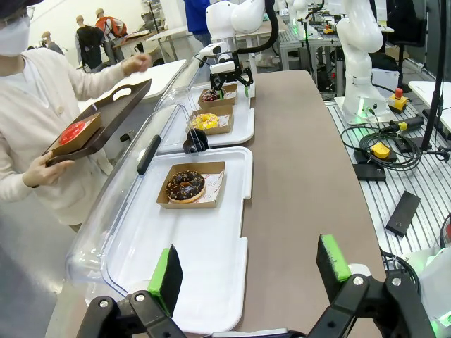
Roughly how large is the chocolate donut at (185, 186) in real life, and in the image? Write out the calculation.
Real size ≈ 9.2 cm
Edges: (165, 186), (204, 186)
Size in pixels = 204 − 165 = 39 px
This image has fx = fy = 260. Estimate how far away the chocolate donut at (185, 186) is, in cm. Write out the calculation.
Distance = focal length × real size ÷ size in pixels = 260 × 9.2 ÷ 39 = 61.3 cm
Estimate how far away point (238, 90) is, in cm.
97.1
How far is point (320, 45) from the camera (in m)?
2.074
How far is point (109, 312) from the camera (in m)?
0.090
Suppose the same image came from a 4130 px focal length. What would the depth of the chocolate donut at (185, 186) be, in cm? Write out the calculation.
Distance = focal length × real size ÷ size in pixels = 4130 × 9.2 ÷ 39 = 974.3 cm
